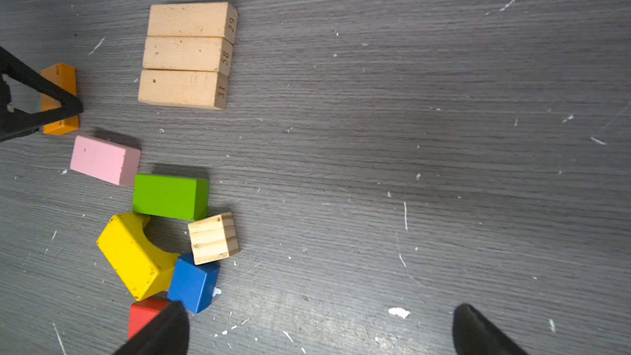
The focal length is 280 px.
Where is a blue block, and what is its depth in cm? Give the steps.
Location: (193, 284)
Endpoints: (172, 277), (214, 288)
Apparent span = √((214 - 172)² + (288 - 277)²) = 43 px
Real span ≈ 3.1 cm
Distance from the camera = focal length · real span / apparent span = 280 · 3.1 / 43 = 20.2 cm
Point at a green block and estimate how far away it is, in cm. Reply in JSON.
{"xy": [165, 196], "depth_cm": 21.8}
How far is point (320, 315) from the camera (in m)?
0.19
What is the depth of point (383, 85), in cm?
18.9
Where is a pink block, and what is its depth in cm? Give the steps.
Location: (103, 159)
Endpoints: (100, 179), (109, 142)
Apparent span = √((109 - 100)² + (179 - 142)²) = 38 px
Real span ≈ 3.0 cm
Distance from the camera = focal length · real span / apparent span = 280 · 3.0 / 38 = 22.1 cm
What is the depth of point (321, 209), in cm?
19.6
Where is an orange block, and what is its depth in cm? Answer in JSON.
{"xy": [58, 73], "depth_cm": 26.3}
